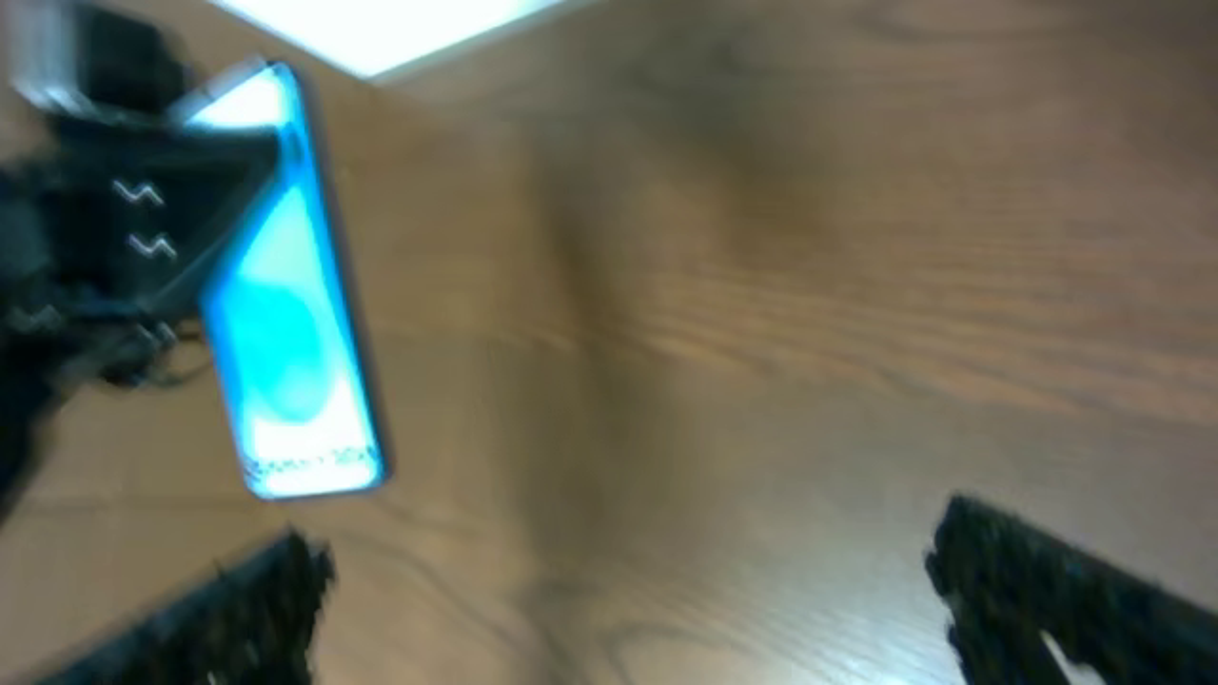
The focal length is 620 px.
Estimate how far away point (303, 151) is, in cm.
21.8
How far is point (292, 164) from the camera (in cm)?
22.0
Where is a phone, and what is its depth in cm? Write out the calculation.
Pixel: (280, 307)
Edges: (228, 77), (319, 493)
Span in the image = √((319 − 228)² + (493 − 77)²) = 426 px
Actual span ≈ 16.1 cm
Depth = focal length × actual span / span in the image = 620 × 16.1 / 426 = 23.4 cm
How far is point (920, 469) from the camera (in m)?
0.350
